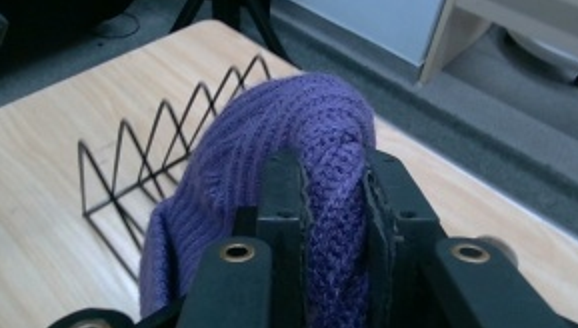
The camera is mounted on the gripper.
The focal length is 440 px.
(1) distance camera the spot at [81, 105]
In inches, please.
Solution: 22.0 inches, roughly.
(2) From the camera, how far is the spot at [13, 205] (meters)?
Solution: Looks like 0.452 meters.
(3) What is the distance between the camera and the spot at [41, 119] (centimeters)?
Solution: Around 53.8 centimeters.
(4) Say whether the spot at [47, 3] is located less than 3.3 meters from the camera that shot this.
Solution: yep
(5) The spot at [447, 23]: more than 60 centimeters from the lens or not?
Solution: yep
